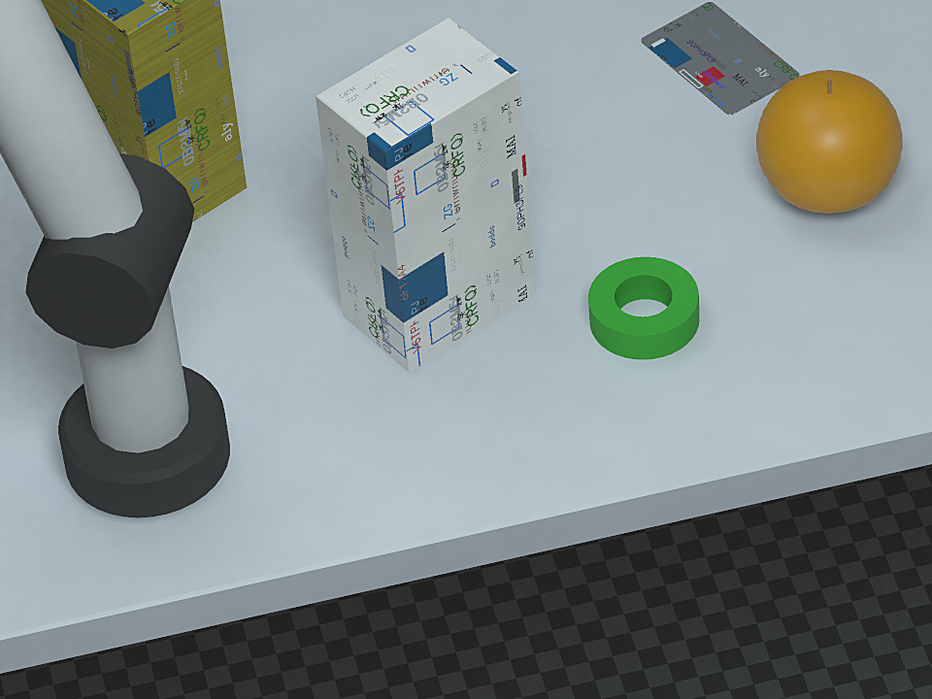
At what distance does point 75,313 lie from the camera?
6.894 ft

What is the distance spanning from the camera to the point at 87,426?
2.20 metres

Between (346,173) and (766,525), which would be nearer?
(346,173)

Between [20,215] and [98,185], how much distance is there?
0.32m

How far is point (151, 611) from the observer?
2.17 meters

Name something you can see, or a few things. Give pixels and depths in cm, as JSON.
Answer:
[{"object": "card", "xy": [719, 57], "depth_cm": 242.4}]

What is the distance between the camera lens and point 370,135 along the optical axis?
2.15 metres

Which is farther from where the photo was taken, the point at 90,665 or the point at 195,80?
the point at 90,665

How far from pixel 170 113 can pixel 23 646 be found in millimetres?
323

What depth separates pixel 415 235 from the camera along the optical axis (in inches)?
86.57

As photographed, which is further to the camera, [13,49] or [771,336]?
[771,336]

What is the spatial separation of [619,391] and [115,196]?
1.075 ft

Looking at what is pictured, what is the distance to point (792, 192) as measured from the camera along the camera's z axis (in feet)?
7.54

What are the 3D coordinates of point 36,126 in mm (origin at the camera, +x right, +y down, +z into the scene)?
(-211, -110, 2028)

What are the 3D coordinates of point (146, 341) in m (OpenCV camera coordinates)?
(-0.166, -0.004, 2.134)

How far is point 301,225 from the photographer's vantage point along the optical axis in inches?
92.54

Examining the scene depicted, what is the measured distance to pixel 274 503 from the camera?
2205 millimetres

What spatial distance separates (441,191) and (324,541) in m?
0.20
